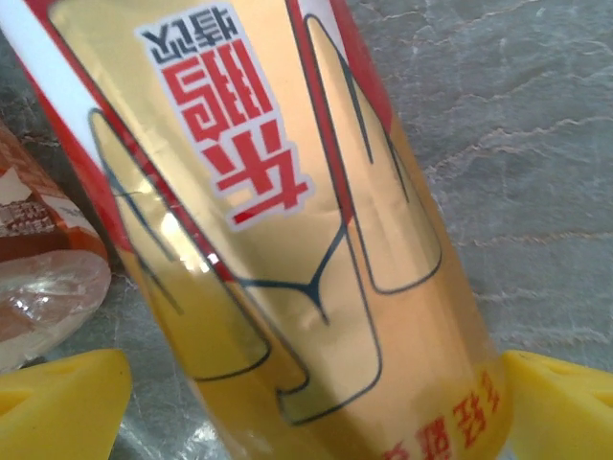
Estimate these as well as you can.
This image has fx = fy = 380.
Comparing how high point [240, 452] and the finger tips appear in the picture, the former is lower.
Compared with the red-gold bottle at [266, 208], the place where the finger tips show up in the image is lower.
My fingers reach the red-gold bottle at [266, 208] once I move 0.3 inches to the left, 1.9 inches up and 0.4 inches back.
